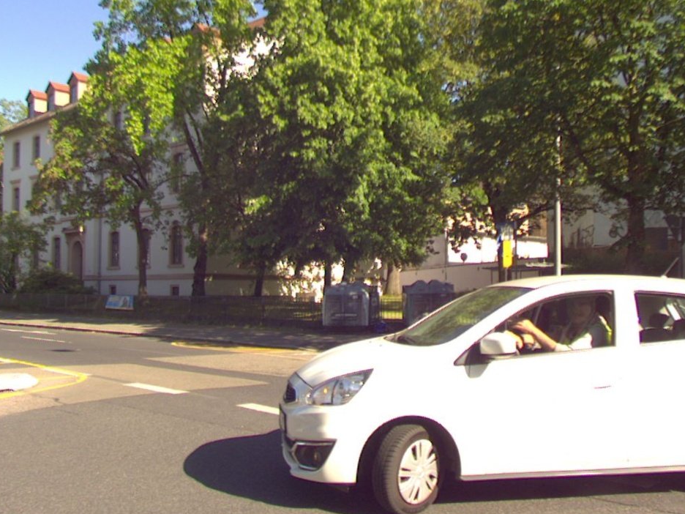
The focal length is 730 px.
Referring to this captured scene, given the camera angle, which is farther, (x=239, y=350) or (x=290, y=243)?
(x=290, y=243)

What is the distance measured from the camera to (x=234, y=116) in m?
27.0

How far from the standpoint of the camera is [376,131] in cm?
2542

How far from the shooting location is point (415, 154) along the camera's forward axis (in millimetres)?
27949

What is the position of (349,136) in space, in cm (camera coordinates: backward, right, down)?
(-2524, 23, -404)

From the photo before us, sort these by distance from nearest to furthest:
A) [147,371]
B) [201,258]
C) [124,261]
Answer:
[147,371] < [201,258] < [124,261]

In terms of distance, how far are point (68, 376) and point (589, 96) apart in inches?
546

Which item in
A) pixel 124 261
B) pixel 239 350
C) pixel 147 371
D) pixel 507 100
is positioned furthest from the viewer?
pixel 124 261

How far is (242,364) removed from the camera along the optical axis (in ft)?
45.1

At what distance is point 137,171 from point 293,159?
13.9m

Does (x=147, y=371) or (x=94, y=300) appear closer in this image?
(x=147, y=371)

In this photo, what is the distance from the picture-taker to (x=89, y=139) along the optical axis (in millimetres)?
32659

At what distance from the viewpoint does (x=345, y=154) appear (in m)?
25.0

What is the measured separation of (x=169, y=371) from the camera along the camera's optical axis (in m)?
11.8

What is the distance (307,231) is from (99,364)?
1341 centimetres

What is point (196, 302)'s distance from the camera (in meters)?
34.7

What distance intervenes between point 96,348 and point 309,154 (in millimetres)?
10755

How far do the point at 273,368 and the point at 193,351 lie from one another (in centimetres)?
436

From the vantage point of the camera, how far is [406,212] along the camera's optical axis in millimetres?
27904

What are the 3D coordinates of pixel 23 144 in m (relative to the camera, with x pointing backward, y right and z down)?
(-56.40, -24.75, -8.44)

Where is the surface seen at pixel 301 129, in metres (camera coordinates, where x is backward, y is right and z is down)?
(-25.25, -1.42, -4.26)

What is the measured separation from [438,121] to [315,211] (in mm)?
6607

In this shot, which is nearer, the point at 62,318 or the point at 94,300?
the point at 62,318
